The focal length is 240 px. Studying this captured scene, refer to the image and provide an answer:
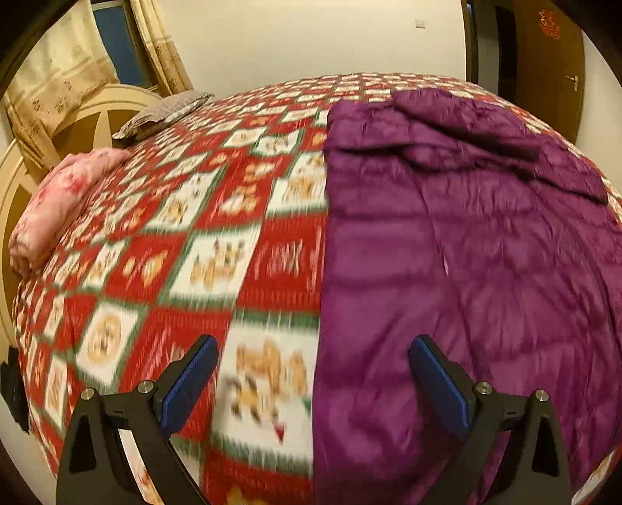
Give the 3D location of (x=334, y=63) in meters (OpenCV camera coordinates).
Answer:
(0.173, -1.719, 1.462)

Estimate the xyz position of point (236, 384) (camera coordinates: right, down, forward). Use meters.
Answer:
(-0.047, 0.071, 0.128)

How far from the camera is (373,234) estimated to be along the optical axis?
167 mm

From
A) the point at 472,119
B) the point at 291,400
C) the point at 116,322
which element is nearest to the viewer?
the point at 291,400

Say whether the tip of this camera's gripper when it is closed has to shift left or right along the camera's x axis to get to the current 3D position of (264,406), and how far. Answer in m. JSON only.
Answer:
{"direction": "left", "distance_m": 0.028}

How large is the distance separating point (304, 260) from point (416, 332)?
0.319ft

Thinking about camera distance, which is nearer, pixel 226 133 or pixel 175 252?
pixel 175 252

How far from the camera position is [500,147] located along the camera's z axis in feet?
0.611

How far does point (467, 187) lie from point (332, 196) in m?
0.128

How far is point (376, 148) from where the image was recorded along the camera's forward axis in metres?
0.231

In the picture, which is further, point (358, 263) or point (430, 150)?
point (430, 150)

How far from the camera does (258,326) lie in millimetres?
151

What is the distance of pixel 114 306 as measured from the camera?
17.4 centimetres

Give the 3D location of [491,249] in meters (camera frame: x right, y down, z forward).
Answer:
(0.127, -0.013, 0.136)

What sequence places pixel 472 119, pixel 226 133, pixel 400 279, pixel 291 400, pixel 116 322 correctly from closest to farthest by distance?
1. pixel 291 400
2. pixel 400 279
3. pixel 116 322
4. pixel 472 119
5. pixel 226 133

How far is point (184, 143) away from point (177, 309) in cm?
52.3

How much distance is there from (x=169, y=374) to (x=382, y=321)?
0.350 feet

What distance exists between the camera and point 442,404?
0.230 feet

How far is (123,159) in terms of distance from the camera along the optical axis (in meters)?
0.628

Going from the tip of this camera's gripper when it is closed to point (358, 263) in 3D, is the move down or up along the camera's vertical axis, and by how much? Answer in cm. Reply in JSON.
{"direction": "up", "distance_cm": 3.8}

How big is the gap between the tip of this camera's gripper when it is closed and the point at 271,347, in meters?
0.031

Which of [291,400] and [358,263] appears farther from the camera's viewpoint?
[358,263]

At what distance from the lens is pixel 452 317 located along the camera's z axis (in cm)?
11.6

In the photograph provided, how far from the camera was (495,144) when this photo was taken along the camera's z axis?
7.39 inches

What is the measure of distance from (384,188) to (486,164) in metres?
0.133

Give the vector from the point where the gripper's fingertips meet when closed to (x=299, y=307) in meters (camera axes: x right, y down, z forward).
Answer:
(-0.009, -0.009, 0.025)

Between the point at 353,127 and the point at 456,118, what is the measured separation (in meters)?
0.135
